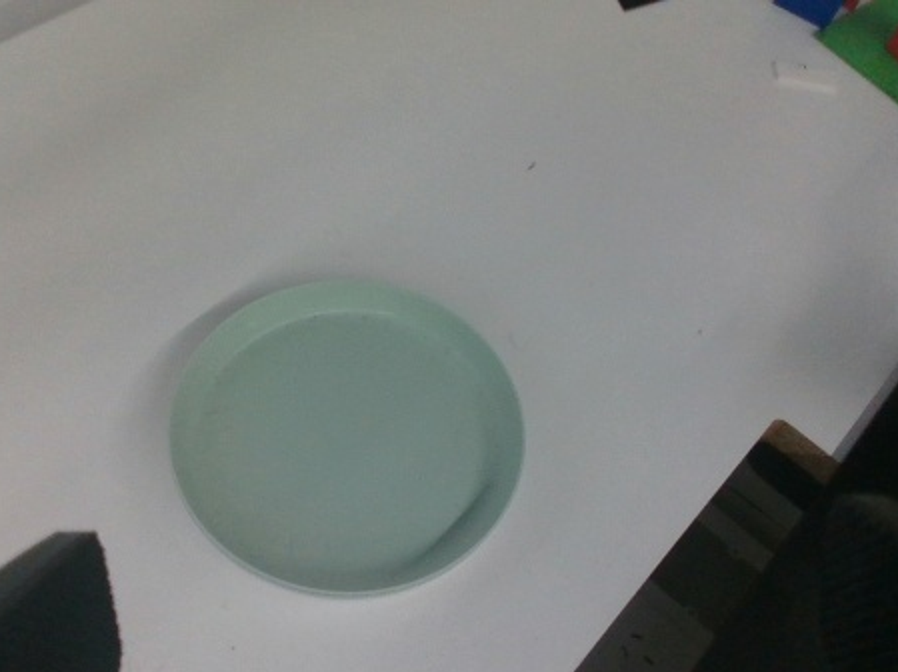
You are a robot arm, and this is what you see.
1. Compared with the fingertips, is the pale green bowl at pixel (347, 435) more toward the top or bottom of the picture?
Top
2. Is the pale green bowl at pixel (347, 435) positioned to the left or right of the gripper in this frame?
Left
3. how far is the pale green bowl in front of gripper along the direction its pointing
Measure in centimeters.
Approx. 35.4 centimeters
